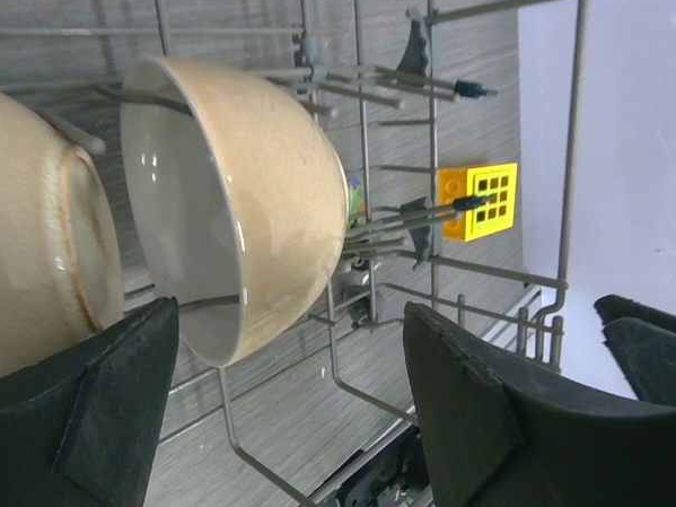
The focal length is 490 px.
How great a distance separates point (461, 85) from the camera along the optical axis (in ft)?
0.886

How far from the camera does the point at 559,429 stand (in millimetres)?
64

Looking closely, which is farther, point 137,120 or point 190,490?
point 190,490

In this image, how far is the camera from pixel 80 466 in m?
0.079

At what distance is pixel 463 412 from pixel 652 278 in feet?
1.921

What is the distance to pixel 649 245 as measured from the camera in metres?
0.569

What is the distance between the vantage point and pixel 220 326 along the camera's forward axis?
0.185m

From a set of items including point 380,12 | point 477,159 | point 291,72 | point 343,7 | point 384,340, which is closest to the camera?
point 291,72

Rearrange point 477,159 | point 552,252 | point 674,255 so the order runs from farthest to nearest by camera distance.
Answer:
point 552,252
point 674,255
point 477,159

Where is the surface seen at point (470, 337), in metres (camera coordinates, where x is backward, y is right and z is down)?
(-0.110, 0.029, 0.018)

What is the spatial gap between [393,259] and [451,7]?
22.7 centimetres

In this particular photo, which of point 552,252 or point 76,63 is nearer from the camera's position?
point 76,63

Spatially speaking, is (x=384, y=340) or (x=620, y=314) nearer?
(x=620, y=314)

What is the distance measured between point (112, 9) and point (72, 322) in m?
0.180

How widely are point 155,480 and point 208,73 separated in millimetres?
242

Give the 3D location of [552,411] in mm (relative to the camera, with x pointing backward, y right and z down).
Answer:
(-66, 28, 21)

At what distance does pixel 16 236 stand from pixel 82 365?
3.8 centimetres

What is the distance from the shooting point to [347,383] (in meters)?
0.406

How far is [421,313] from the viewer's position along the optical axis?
130 millimetres

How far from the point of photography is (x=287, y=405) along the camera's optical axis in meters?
0.357

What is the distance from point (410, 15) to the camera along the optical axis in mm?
280

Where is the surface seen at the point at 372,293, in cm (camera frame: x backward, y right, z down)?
(-37.3, 2.5, 3.0)

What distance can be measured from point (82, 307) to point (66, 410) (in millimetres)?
50
